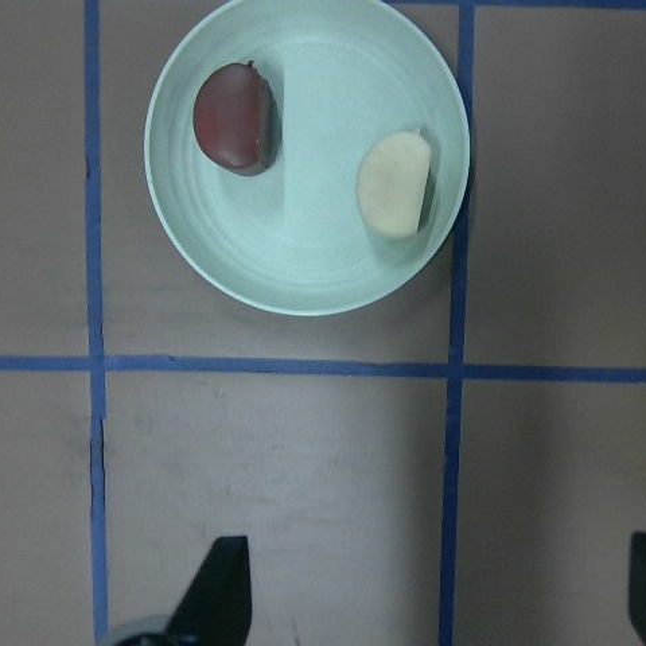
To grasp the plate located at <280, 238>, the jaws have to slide left.
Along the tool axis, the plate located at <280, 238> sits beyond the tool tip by 10.1 inches.
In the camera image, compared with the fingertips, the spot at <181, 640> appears lower.
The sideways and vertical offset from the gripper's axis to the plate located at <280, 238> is 3.2 inches to the left and 3.4 inches up.
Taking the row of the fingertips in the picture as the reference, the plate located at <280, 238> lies above it.
